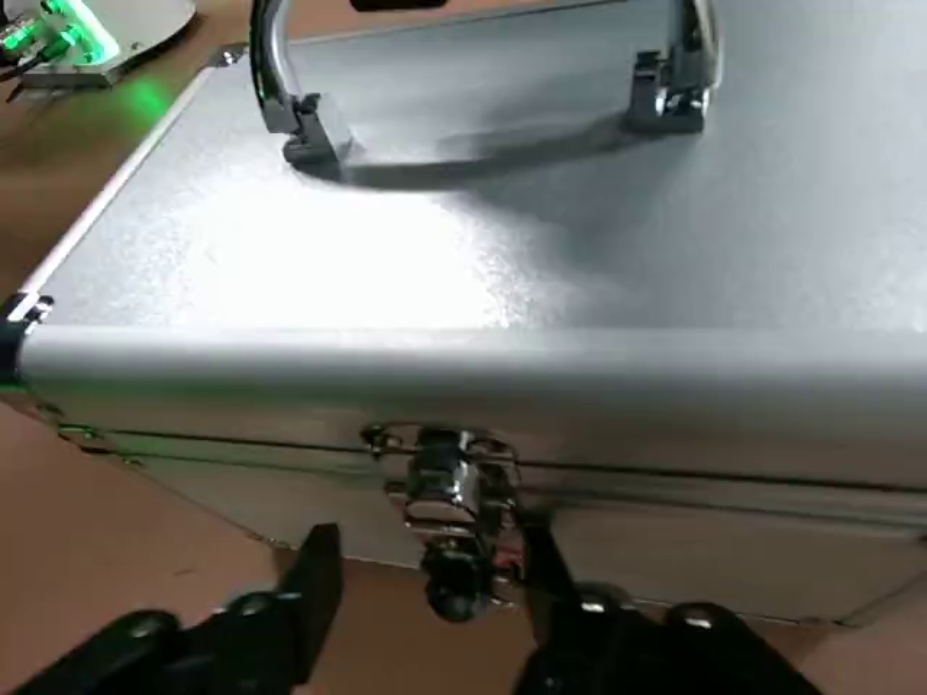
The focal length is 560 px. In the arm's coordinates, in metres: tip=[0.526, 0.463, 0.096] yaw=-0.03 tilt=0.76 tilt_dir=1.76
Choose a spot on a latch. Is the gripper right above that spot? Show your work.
Latch: at (443, 485)
Going straight down, the gripper lands at: (434, 546)
Gap right in the picture ≈ 0.015 m
Gap up in the picture ≈ -0.005 m, after correcting for the viewing angle (in raw pixels, the point is above the landing spot)
Picture right, in the arm's axes = (cos(yaw), sin(yaw)) = (cos(-0.03), sin(-0.03)) = (1.000, -0.030)
Picture up, in the arm's axes = (-sin(yaw), cos(yaw)) = (0.030, 1.000)
Move = gap right × picture right + gap up × picture up = 0.015 × (1.000, -0.030) + (-0.005) × (0.030, 1.000) = (0.015, -0.005) m
Goal = tip + move = (0.526, 0.463) + (0.015, -0.005) = (0.541, 0.458) m
Distance to move = √(0.015² + (-0.005)²) = 0.016 m
Lined up (within 0.02 m)? 0.016 < 0.02, so yes
